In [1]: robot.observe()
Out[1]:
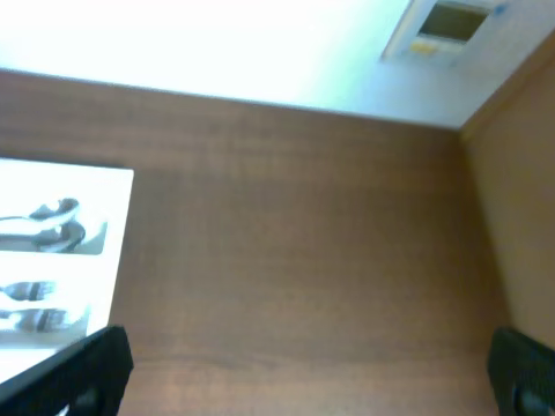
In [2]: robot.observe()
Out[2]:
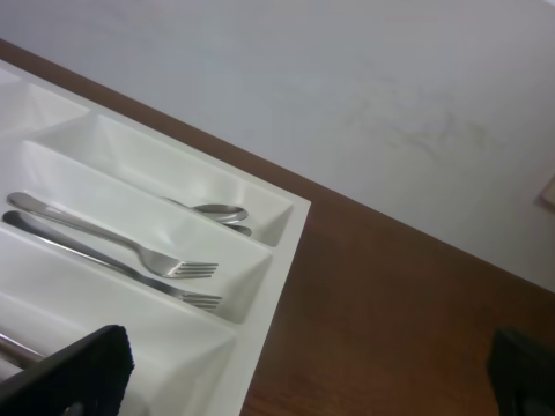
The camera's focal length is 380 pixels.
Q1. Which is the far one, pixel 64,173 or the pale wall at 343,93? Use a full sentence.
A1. Depth comparison of pixel 64,173 and the pale wall at 343,93: the farther is the pale wall at 343,93.

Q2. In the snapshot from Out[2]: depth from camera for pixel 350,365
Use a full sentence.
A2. The distance between the lens and pixel 350,365 is 12.7 inches.

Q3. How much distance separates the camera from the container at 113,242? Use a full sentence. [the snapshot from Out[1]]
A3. In camera coordinates, the container at 113,242 has a depth of 18.3 inches.

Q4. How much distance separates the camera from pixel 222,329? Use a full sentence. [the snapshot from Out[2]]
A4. Looking through the camera, pixel 222,329 is about 10.0 inches away.

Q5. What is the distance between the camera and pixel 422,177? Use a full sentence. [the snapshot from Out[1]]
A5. The depth of pixel 422,177 is 25.2 inches.

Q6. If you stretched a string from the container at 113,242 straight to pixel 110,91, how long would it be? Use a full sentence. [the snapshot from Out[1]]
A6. The actual distance between the container at 113,242 and pixel 110,91 is close to 10.3 inches.

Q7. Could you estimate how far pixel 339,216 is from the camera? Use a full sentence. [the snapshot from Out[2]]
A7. Looking through the camera, pixel 339,216 is about 21.8 inches away.

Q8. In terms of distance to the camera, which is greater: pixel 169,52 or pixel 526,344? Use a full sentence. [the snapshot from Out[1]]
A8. Of pixel 169,52 and pixel 526,344, the more remote from the camera is pixel 169,52.

